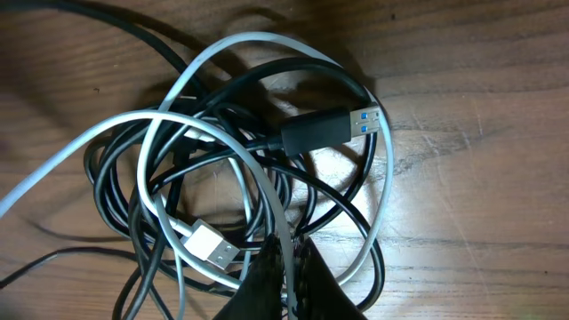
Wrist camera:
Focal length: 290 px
1. So how far away from us is the point at (218, 57) in this picture?
13 centimeters.
2. What distance separates the point at (354, 123) from the camera?
12 centimeters.
3. Does the camera see the point at (180, 211) from a shorter distance than the point at (287, 150)? Reply YES or NO.
NO.
4. camera to the point at (385, 243) distance pls
16 centimeters.
5. am i right that the point at (406, 172) is further from camera than the point at (128, 241)
Reply YES or NO.
NO.
6. Please give distance of the point at (385, 243) from the point at (180, 211).
12 centimeters.
7. What distance is there between the point at (128, 241) and the point at (354, 123)?
17 centimeters.
